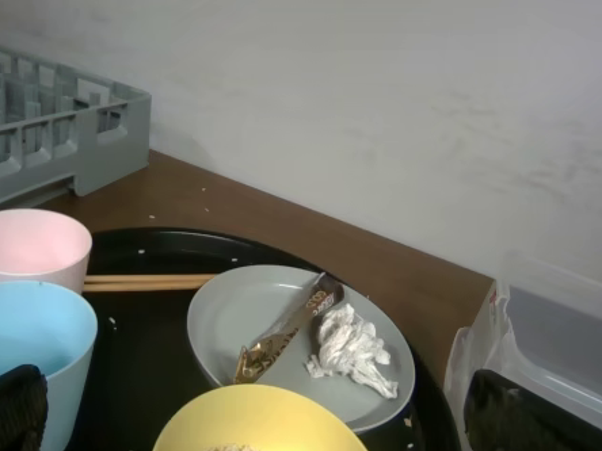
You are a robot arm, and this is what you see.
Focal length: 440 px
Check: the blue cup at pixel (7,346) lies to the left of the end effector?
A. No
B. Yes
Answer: B
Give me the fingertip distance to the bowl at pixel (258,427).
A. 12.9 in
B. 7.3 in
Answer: B
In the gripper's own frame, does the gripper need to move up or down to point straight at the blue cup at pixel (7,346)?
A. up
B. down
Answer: B
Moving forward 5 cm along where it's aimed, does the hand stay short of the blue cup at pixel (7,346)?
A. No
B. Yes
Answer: B
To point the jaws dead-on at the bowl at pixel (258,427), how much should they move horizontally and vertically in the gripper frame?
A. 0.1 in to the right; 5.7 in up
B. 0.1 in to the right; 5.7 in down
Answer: B
